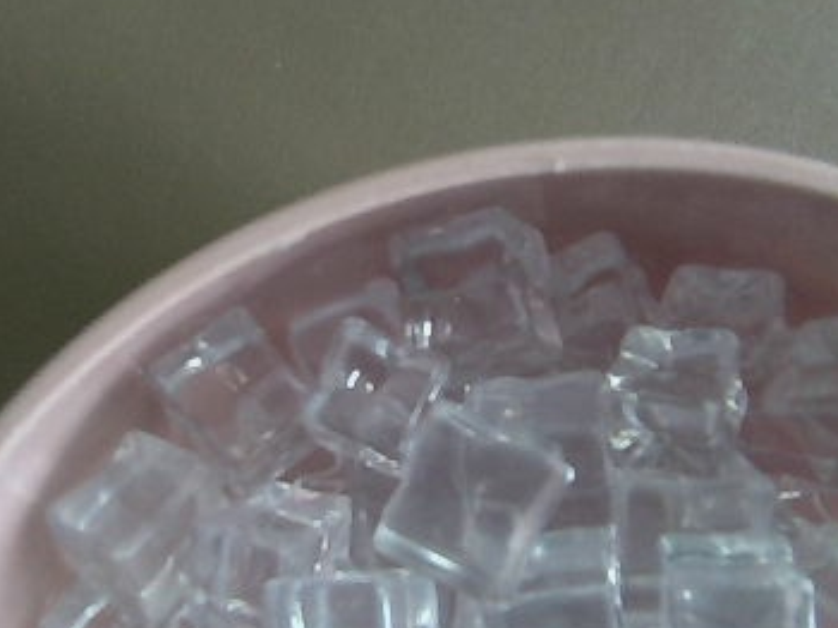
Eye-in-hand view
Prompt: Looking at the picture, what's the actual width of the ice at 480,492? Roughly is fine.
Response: The ice at 480,492: about 2 cm.

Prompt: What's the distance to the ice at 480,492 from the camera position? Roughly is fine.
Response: Looks like 17 cm.

